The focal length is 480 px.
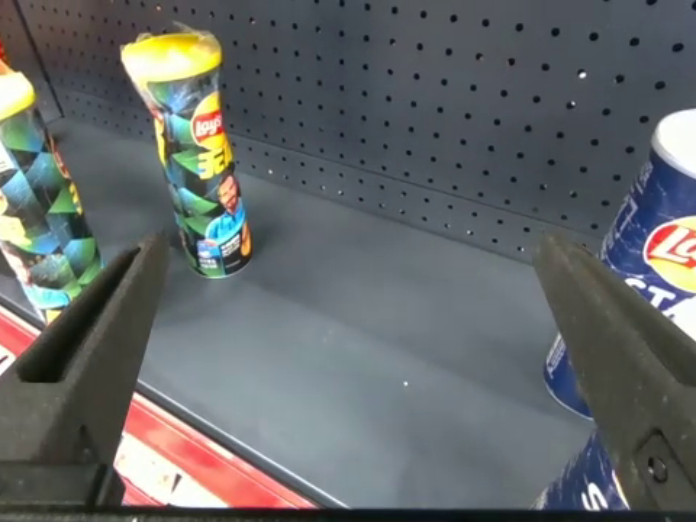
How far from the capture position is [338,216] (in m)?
0.52

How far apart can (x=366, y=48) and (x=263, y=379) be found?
0.966 feet

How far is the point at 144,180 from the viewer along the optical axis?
579mm

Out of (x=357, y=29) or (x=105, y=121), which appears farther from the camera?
(x=105, y=121)

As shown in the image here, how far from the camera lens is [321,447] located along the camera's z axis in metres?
0.32

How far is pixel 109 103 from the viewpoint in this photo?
64.4 centimetres

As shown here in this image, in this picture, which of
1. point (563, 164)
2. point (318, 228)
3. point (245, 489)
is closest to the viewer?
point (245, 489)

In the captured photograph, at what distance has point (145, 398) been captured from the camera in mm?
350

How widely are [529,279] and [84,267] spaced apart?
1.264ft

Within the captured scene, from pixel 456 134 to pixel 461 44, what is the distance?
0.251 ft

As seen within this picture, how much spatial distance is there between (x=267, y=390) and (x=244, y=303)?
0.311 feet

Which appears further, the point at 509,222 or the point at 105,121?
the point at 105,121

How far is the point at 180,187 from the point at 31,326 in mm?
189

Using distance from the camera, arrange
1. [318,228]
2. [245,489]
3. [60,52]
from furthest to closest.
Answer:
[60,52] → [318,228] → [245,489]

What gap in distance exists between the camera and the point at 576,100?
36.5 centimetres

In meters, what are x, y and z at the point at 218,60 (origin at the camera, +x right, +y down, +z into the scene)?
(-0.091, -0.141, 0.327)

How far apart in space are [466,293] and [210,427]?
0.25 m

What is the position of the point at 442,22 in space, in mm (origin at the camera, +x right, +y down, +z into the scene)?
(73, -185, 375)

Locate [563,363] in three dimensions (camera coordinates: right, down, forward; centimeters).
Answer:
(14.8, 7.1, 33.9)

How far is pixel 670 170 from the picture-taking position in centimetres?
23.1

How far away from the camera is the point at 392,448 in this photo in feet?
1.06

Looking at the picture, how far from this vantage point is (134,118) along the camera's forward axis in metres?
0.64
